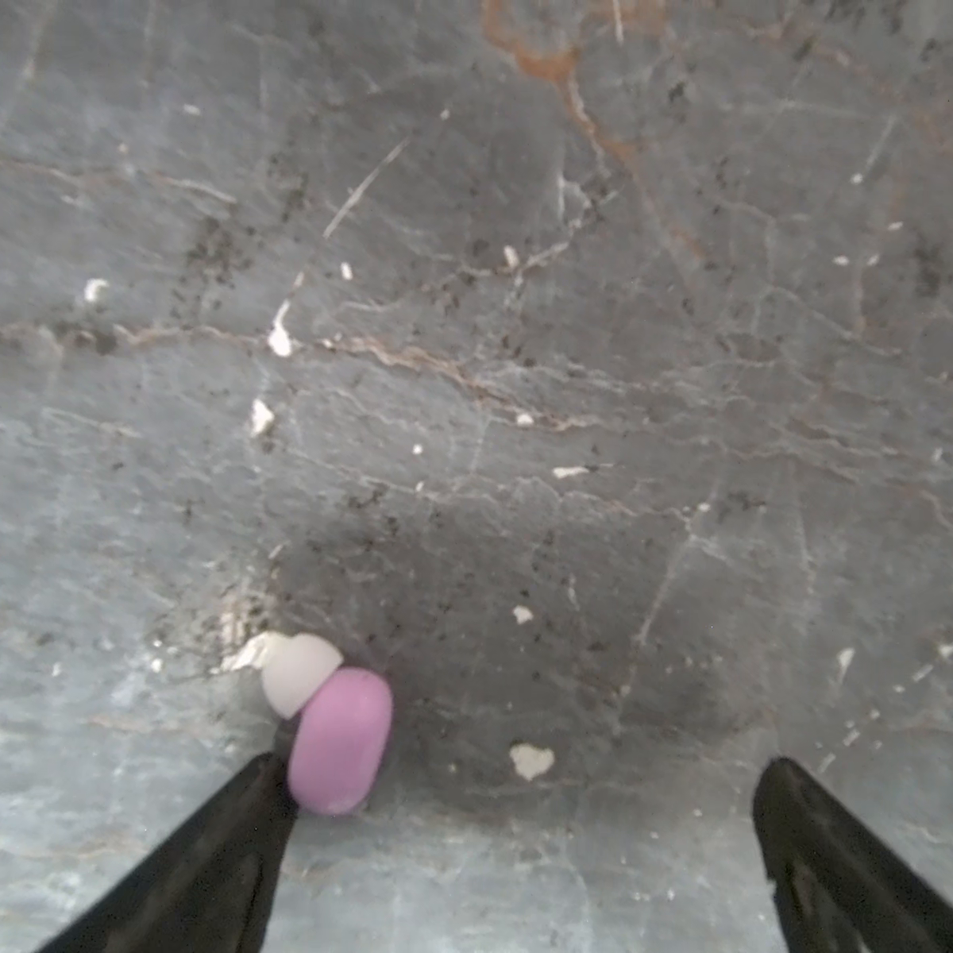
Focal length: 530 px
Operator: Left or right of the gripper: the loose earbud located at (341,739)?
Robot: left
